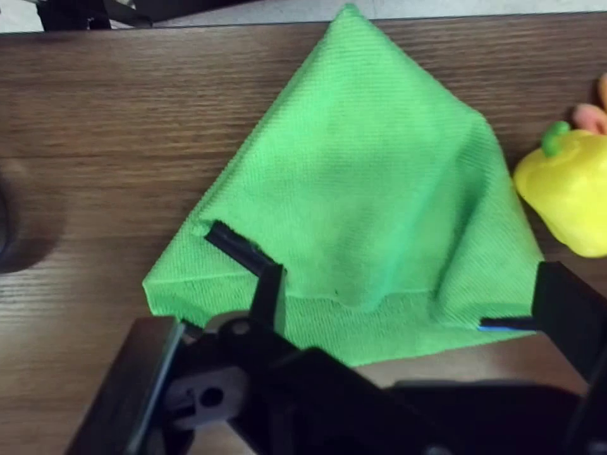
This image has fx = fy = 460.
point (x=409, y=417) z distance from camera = 7.4 centimeters
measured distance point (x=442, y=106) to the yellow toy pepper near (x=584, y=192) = 7.9 centimeters
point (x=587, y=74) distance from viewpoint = 22.9 centimeters
